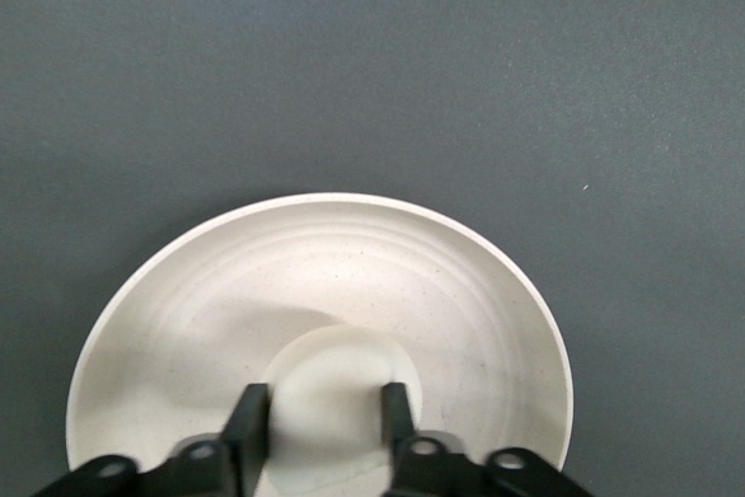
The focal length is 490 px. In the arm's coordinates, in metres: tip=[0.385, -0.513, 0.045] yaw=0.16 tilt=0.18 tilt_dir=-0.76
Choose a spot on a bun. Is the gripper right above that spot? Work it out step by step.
Bun: at (331, 380)
Going straight down, the gripper lands at: (327, 431)
Gap right in the image ≈ 0.002 m
Gap up in the image ≈ 0.023 m
Image right, in the arm's axes = (cos(yaw), sin(yaw)) = (cos(0.16), sin(0.16)) = (0.987, 0.159)
Image up, in the arm's axes = (-sin(yaw), cos(yaw)) = (-0.159, 0.987)
Move = gap right × image right + gap up × image up = 0.002 × (0.987, 0.159) + 0.023 × (-0.159, 0.987) = (-0.002, 0.023) m
Goal = tip + move = (0.385, -0.513) + (-0.002, 0.023) = (0.383, -0.490) m
Length of the move = √((-0.002)² + 0.023²) = 0.023 m
Lined up (within 0.02 m)? 0.023 ≥ 0.02, so no
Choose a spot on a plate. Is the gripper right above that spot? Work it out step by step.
Plate: at (204, 304)
Going straight down, the gripper lands at: (327, 431)
Gap right in the image ≈ -0.044 m
Gap up in the image ≈ 0.033 m
Image right, in the arm's axes = (cos(yaw), sin(yaw)) = (cos(0.16), sin(0.16)) = (0.987, 0.159)
Image up, in the arm's axes = (-sin(yaw), cos(yaw)) = (-0.159, 0.987)
Move = gap right × image right + gap up × image up = -0.044 × (0.987, 0.159) + 0.033 × (-0.159, 0.987) = (-0.049, 0.026) m
Goal = tip + move = (0.385, -0.513) + (-0.049, 0.026) = (0.336, -0.487) m
Length of the move = √((-0.049)² + 0.026²) = 0.055 m
Lined up (within 0.02 m)? 0.055 ≥ 0.02, so no
